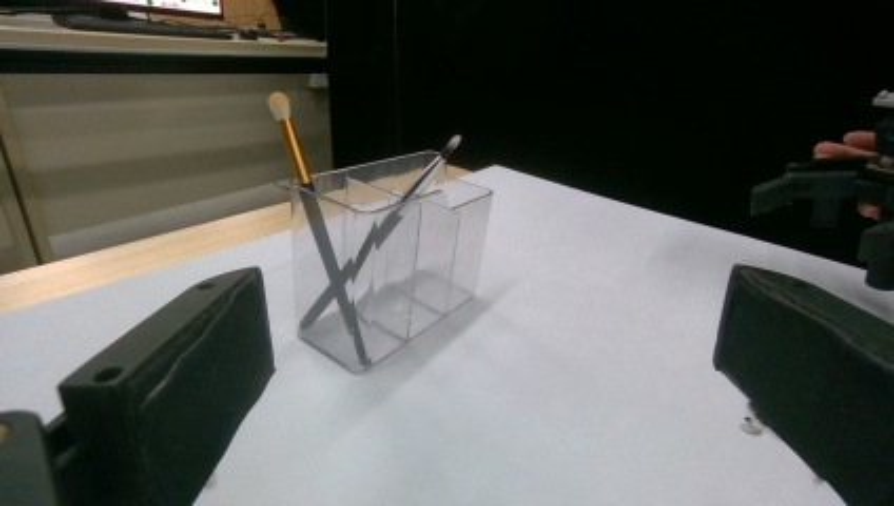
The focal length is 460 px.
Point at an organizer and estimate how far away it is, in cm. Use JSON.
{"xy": [405, 247], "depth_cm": 25.1}
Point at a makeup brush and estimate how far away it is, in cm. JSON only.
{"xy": [277, 102], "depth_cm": 23.4}
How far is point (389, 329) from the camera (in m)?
0.269
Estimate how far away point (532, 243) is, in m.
0.460
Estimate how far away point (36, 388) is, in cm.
22.5
